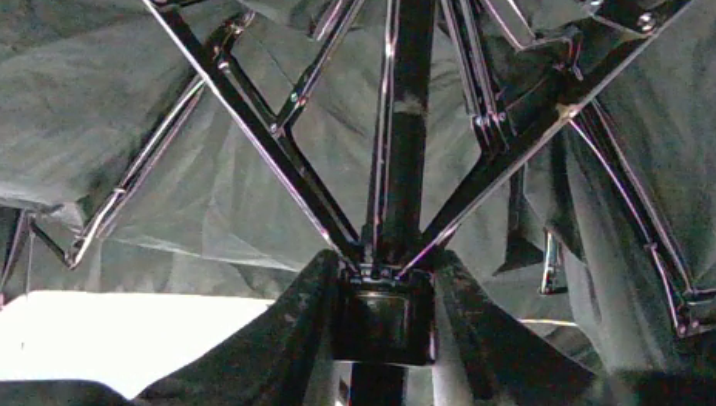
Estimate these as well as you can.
Roughly how much farther back than the surface at (295, 343) is the runner located at (383, 321)? Roughly is fine. Reply in plain English.
Answer: Subtracting the depth of the surface at (295, 343) from that of the runner located at (383, 321) gives 3 centimeters.
Roughly how much farther back than the surface at (270, 374) is the surface at (378, 243)? Roughly is fine. Reply in plain English.
Answer: Subtracting the depth of the surface at (270, 374) from that of the surface at (378, 243) gives 4 centimeters.
Is the surface at (270, 378) or the surface at (314, 307) the nearer one? Reply in plain English.
Answer: From the camera's viewpoint, the closer of the surface at (270, 378) and the surface at (314, 307) is the surface at (270, 378).
what's the real distance the runner located at (383, 321) to the surface at (270, 374)
Roughly is fine. Reply in plain English.
Answer: The Euclidean distance from the runner located at (383, 321) to the surface at (270, 374) measures 4 centimeters.
From the camera's point of view, is the surface at (298, 292) more than 5.1 centimeters away? (yes/no)
Answer: yes
Estimate how far the surface at (428, 300) lies from the surface at (314, 307) in the physical scene. Roughly is fine. Reply in plain English.
Answer: The straight-line distance between the surface at (314, 307) and the surface at (428, 300) is 3 centimeters.
need distance the surface at (295, 343) to the surface at (298, 292)
Roughly is fine. Reply in plain English.
Answer: In the real scene, the surface at (295, 343) and the surface at (298, 292) are separated by 2 centimeters, point to point.
